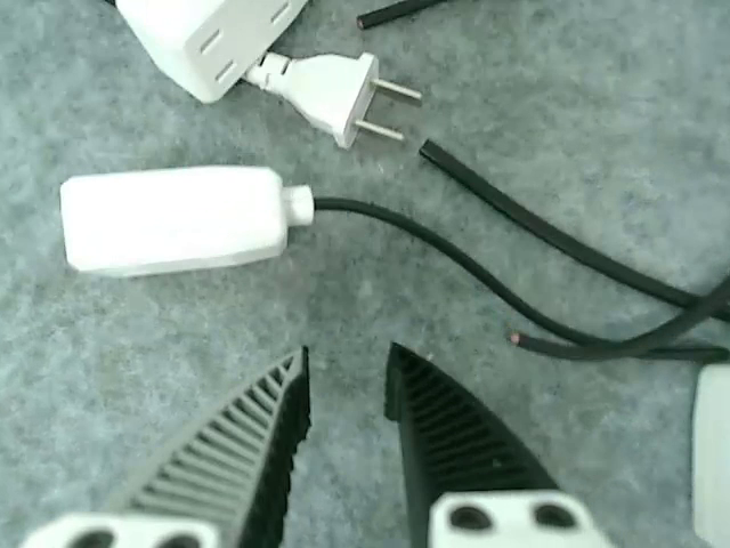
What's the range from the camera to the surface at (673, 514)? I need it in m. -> roughly 0.149 m
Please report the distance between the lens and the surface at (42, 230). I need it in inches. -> roughly 5.7 in
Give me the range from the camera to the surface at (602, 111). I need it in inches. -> roughly 6.3 in
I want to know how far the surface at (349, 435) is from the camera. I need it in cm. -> roughly 14.5 cm
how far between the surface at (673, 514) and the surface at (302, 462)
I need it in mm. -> roughly 108 mm
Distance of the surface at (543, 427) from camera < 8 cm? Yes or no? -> no
